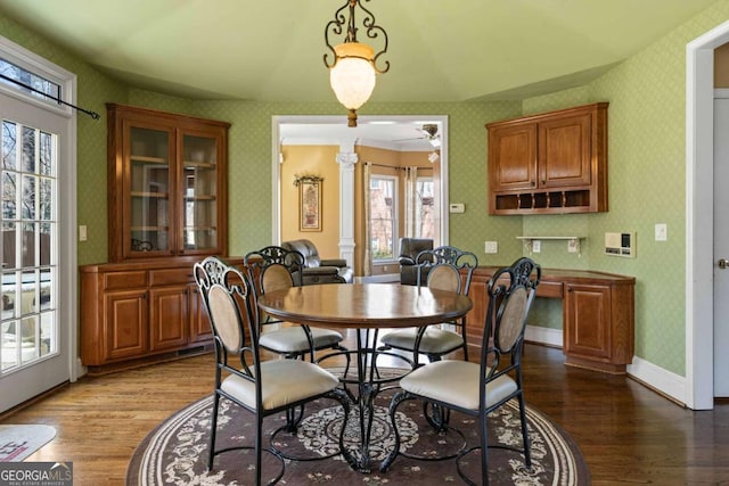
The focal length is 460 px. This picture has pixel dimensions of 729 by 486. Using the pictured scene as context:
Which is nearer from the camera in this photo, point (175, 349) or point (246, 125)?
point (175, 349)

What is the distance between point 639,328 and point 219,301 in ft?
11.0

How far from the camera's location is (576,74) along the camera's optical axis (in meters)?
4.20

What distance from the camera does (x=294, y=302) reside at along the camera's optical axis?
241 cm

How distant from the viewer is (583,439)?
259cm

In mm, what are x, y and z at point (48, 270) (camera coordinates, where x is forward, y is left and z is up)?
(3443, 2354, -204)

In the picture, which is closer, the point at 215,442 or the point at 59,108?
the point at 215,442

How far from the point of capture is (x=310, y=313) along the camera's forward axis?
208 cm

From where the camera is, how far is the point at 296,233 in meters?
8.99

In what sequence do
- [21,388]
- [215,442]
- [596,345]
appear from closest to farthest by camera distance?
[215,442]
[21,388]
[596,345]

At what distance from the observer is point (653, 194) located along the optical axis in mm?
3570

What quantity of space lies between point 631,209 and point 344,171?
577 cm

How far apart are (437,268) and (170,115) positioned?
2951mm

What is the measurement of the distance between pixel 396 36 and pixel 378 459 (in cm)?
332

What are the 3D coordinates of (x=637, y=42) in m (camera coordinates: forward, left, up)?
(3.57, -2.10, 1.55)

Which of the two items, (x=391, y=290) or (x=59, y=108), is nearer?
(x=391, y=290)

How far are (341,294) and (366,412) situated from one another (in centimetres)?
78

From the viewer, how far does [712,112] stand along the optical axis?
313cm

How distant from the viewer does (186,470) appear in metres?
2.24

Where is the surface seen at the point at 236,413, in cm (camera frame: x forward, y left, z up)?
(294, 82, -109)

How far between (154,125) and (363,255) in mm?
5271

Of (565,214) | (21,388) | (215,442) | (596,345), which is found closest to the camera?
(215,442)

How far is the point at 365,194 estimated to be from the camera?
9.07m
